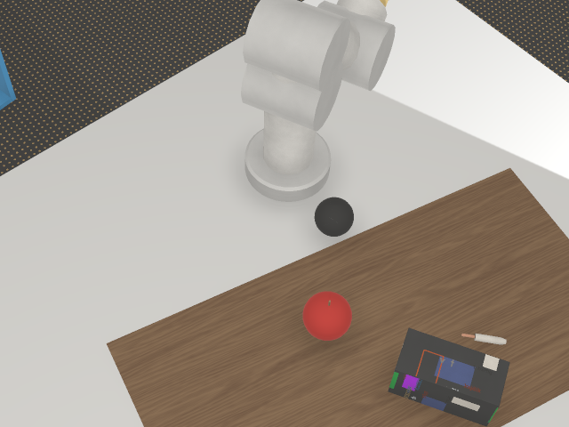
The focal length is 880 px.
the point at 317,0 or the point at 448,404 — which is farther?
the point at 317,0

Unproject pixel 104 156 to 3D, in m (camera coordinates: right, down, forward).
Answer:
(-0.275, -0.088, 1.347)

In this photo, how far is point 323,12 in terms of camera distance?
110.5 centimetres

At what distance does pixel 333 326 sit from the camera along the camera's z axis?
3.745ft

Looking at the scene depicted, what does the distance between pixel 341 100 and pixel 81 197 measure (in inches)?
17.45

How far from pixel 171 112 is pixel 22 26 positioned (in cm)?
161.2

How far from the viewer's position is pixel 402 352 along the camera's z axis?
43.38 inches

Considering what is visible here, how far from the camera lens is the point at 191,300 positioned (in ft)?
3.98

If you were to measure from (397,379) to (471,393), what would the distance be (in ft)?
0.30

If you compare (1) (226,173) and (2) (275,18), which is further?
(1) (226,173)

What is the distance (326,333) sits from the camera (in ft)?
3.76

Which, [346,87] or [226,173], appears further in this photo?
[346,87]

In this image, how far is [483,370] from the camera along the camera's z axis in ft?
3.58

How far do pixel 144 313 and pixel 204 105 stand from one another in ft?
1.25

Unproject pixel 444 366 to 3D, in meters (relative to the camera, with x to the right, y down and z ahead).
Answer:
(0.199, 0.190, 1.093)

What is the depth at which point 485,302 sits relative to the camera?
1227mm

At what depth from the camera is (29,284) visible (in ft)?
4.00
